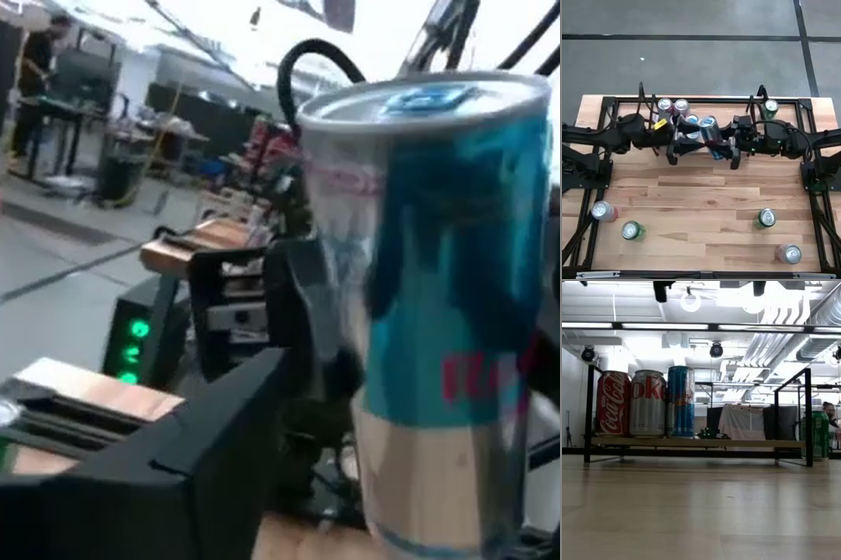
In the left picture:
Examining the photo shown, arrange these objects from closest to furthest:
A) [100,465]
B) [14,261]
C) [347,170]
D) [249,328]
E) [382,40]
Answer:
[100,465]
[347,170]
[249,328]
[14,261]
[382,40]

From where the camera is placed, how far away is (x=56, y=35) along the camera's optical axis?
5.062 m

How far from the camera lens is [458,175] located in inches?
3.61

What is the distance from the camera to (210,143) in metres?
5.200

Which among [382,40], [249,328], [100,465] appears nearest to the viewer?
[100,465]

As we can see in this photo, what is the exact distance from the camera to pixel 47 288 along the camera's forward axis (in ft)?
10.610

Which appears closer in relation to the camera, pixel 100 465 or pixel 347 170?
pixel 100 465

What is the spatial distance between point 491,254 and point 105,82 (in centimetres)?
551.7

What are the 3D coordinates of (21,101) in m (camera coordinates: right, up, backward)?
(-2.294, 1.602, -4.909)

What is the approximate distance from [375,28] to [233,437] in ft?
17.211

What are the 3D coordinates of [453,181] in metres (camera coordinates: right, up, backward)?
(0.033, 0.019, -0.092)

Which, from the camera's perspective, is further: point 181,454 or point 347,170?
point 347,170

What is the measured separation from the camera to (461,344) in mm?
105

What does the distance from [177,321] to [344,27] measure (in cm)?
381.2

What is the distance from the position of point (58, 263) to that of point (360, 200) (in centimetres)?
387.7

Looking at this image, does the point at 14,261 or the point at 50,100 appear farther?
the point at 50,100

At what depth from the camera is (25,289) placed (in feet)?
10.326

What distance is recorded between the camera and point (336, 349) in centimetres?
12.7

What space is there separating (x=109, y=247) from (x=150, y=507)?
14.611 feet

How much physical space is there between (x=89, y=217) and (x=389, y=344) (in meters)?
5.260

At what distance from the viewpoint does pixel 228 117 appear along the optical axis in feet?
16.817

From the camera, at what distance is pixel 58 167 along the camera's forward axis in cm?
521.0

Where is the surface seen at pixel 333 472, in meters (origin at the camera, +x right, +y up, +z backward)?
(0.070, -0.247, -0.643)
